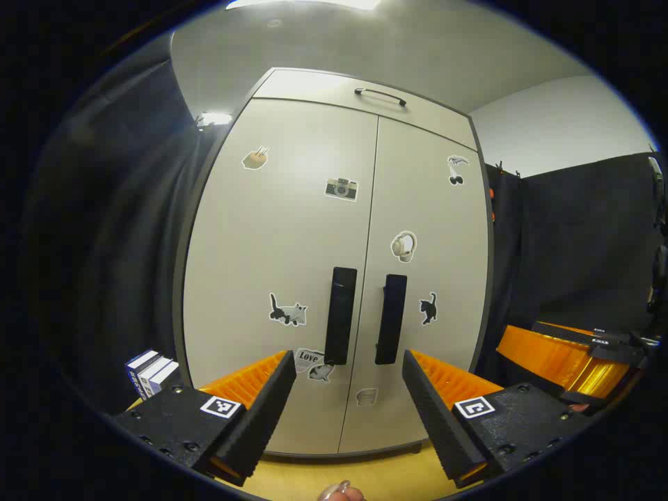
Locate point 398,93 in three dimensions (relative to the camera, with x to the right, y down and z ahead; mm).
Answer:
(135, -403, 366)

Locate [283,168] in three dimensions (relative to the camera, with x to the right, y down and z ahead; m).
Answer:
(-0.076, -0.136, 0.302)

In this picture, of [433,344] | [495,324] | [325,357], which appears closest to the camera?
[325,357]

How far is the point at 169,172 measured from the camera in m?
0.691

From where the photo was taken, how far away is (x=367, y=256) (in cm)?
30.7

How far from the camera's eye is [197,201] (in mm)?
272

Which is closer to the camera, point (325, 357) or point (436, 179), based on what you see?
point (325, 357)

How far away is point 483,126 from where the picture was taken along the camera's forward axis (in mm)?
1158

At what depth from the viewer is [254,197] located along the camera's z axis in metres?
0.290

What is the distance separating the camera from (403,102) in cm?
35.3

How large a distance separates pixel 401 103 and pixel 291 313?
1.616 feet

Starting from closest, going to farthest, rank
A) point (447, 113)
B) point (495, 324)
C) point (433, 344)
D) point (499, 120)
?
1. point (433, 344)
2. point (447, 113)
3. point (495, 324)
4. point (499, 120)

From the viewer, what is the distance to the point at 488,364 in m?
0.759

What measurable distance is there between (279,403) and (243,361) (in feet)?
0.652

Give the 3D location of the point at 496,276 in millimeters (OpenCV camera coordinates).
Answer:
(747, 136, 824)

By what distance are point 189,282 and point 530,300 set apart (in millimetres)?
1283

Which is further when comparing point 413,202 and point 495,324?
point 495,324

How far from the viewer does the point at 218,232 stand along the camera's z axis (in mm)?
276

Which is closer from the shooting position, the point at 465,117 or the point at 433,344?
the point at 433,344

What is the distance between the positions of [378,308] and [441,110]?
0.513m

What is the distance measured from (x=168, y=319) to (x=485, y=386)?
3.220 ft

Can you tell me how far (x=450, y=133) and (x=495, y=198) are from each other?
737mm

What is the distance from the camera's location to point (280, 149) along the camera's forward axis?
30.5 centimetres
